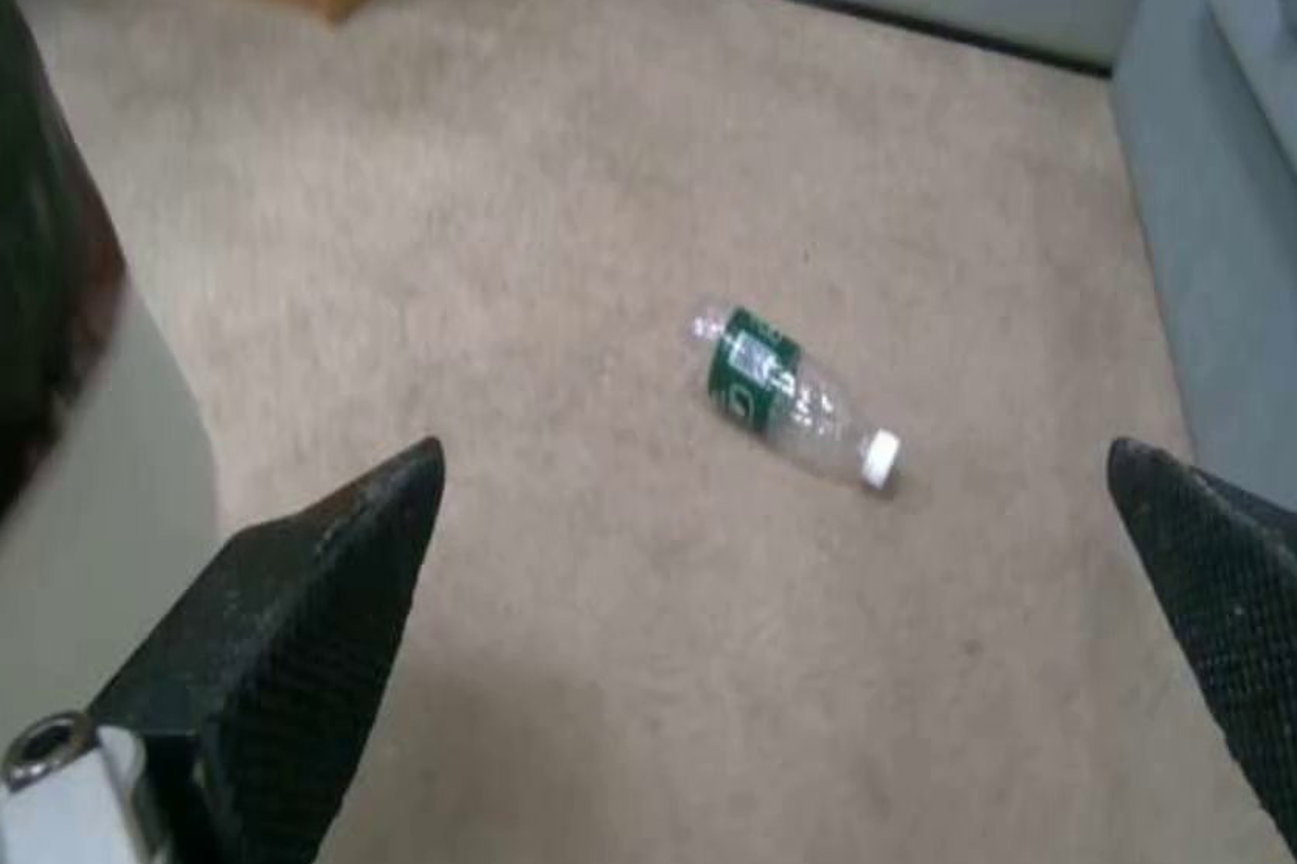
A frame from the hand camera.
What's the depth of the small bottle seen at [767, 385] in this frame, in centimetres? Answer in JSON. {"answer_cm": 60.9}
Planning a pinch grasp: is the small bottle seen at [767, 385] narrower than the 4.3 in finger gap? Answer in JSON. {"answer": true}
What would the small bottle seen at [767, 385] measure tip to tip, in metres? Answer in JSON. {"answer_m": 0.211}
